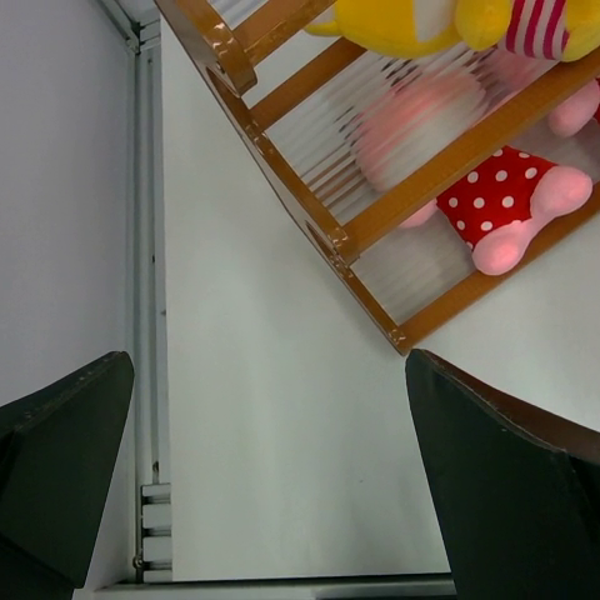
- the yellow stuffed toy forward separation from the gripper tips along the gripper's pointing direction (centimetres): 19
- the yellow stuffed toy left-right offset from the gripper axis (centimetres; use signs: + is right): 15
